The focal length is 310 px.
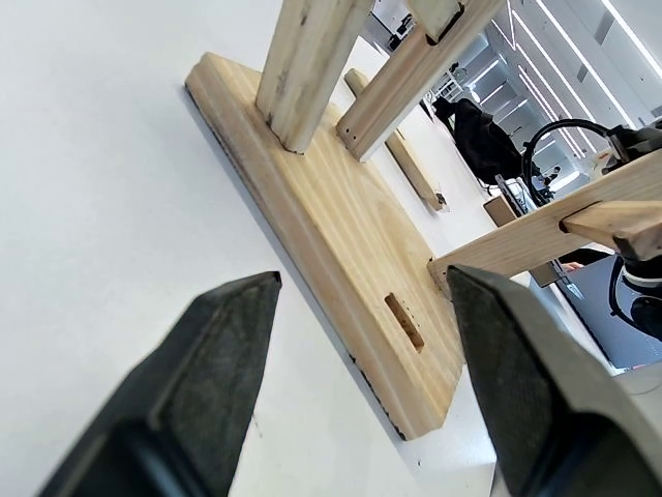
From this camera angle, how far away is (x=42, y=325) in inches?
3.64

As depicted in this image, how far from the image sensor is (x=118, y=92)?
6.00 inches

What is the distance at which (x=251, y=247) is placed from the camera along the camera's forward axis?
0.164m

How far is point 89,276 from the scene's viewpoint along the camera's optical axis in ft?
0.349

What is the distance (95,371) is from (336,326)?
10.5 centimetres

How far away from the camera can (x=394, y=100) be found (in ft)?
0.808

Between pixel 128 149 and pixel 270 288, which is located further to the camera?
pixel 128 149

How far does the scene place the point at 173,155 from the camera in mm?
159

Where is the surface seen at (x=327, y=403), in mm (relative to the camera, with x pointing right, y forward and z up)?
(-11, 146, -65)

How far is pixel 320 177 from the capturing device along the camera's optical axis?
0.670 ft

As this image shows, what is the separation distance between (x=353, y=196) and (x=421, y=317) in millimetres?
99

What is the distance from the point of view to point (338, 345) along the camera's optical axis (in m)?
0.172

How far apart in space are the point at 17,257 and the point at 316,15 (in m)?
0.161

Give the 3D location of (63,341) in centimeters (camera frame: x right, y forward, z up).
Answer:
(-8.7, 9.5, -2.3)

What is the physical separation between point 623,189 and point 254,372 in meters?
0.272

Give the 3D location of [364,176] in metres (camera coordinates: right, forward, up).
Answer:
(0.013, 0.275, 0.078)

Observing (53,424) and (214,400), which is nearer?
(214,400)

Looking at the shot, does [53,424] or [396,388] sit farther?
[396,388]

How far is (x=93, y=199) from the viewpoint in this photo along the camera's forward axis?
0.392 feet

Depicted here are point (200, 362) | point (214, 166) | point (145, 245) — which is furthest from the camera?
point (214, 166)

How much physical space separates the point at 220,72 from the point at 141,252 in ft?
0.402

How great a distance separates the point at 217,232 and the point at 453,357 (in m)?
0.164

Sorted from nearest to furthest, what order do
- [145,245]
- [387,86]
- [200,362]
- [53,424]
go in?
[200,362] < [53,424] < [145,245] < [387,86]
